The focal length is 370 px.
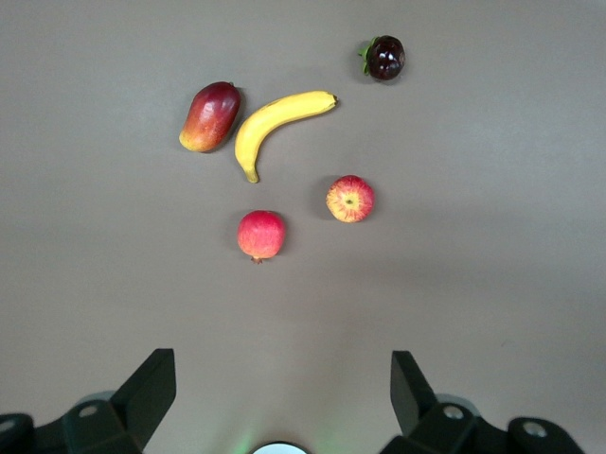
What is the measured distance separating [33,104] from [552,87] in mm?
848

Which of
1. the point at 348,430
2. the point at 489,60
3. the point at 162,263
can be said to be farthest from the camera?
the point at 348,430

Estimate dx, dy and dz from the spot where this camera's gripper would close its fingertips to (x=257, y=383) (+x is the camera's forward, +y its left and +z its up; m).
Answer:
(0.540, 0.084, -0.232)

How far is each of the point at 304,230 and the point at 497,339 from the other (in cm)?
40.6

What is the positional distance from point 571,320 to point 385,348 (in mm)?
335

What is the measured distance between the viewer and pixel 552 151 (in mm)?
596

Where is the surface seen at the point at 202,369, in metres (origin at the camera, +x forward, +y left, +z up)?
(0.702, 0.200, -0.266)

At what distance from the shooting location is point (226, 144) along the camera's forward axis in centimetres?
61.4

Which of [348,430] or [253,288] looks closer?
[253,288]

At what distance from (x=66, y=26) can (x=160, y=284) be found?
44.9cm

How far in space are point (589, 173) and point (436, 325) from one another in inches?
14.16

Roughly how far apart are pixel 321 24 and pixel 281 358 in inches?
22.95

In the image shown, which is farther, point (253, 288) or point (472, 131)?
point (253, 288)

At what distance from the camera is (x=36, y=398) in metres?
0.728

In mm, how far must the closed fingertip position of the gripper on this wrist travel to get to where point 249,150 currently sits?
469

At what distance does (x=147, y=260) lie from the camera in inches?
26.01

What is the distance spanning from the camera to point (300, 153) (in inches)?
24.13

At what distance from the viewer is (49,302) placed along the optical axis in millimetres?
683

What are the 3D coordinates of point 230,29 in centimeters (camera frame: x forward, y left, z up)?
(57.7, 12.0, 31.9)

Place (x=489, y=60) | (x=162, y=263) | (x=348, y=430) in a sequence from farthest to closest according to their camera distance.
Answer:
(x=348, y=430) > (x=162, y=263) > (x=489, y=60)

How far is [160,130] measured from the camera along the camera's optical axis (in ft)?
2.012

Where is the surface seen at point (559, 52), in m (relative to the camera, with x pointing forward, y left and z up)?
(0.566, -0.394, 0.278)

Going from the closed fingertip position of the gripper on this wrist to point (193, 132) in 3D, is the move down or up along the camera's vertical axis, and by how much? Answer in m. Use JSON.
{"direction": "up", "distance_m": 0.213}

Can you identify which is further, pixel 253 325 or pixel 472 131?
pixel 253 325

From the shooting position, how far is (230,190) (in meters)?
0.630

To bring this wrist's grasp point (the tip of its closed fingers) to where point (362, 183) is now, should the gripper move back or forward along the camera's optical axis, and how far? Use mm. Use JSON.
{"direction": "forward", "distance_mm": 402}

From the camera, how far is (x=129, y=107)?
0.607m
